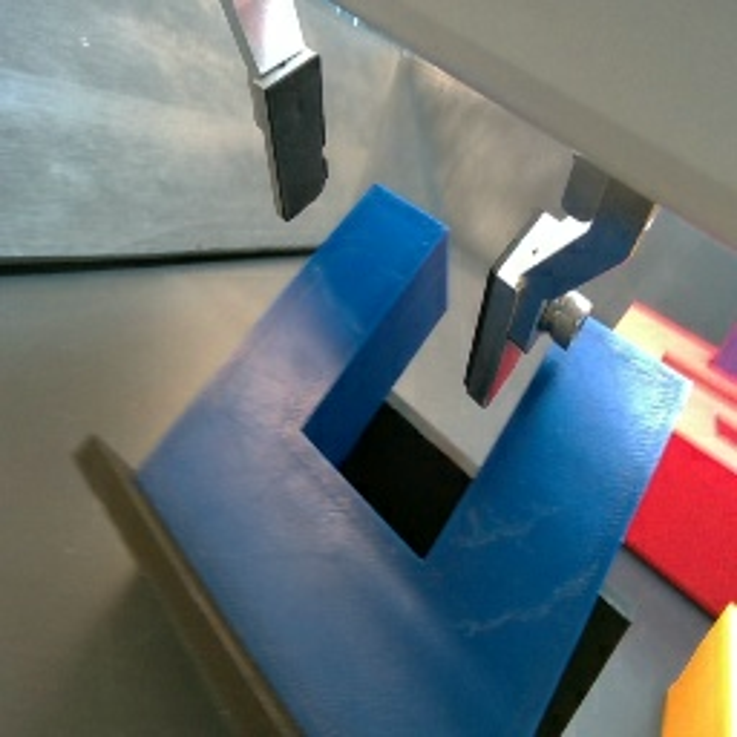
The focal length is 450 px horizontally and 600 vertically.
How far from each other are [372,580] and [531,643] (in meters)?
0.033

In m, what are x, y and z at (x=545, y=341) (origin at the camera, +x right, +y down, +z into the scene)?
(0.176, -0.019, 0.424)

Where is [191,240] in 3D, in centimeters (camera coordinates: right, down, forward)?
(-10.9, -6.2, 29.0)

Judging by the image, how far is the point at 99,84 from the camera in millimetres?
265

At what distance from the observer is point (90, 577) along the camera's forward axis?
0.128 metres

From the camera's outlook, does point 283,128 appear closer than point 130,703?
No

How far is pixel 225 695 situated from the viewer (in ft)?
0.269

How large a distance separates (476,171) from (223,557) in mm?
527

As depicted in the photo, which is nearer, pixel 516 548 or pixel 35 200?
pixel 516 548

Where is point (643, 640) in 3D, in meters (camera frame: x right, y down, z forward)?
(0.118, 0.085, 0.185)

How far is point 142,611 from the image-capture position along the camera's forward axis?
126 millimetres

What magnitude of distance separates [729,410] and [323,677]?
0.928ft

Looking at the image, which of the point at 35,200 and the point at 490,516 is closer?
the point at 490,516

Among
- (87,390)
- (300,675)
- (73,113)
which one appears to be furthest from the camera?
(73,113)

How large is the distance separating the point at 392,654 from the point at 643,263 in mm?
489

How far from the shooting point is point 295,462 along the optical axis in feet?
0.370

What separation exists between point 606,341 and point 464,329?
10.47 inches

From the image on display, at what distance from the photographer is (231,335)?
249mm

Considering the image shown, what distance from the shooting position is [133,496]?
103 millimetres

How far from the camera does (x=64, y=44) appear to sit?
0.255 m

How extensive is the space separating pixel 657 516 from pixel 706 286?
1.040 ft

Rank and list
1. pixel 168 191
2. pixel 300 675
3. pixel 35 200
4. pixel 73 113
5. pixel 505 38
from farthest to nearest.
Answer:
pixel 168 191 > pixel 73 113 > pixel 35 200 > pixel 300 675 > pixel 505 38

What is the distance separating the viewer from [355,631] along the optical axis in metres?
0.093
